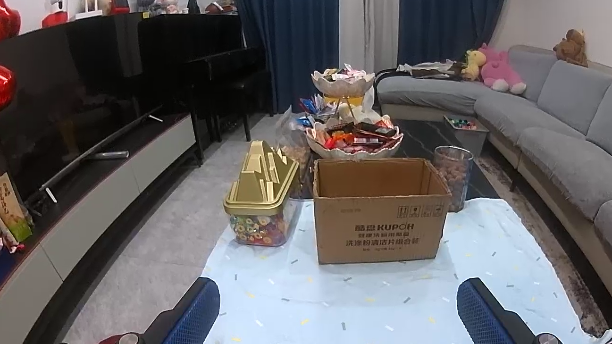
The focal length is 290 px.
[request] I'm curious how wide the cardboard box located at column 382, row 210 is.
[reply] My estimate is 9.0 in.
